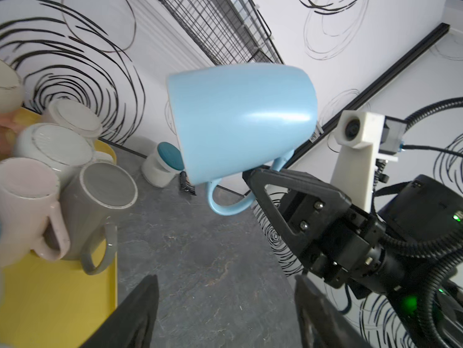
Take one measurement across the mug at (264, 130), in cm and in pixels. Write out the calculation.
True size ≈ 10.2 cm
Edge pixels: (180, 149), (316, 119)
Apparent size = √((316 - 180)² + (149 - 119)²) = 139 px
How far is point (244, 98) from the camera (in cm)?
13.8
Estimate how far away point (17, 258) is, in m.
0.242
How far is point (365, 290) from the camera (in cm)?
23.2
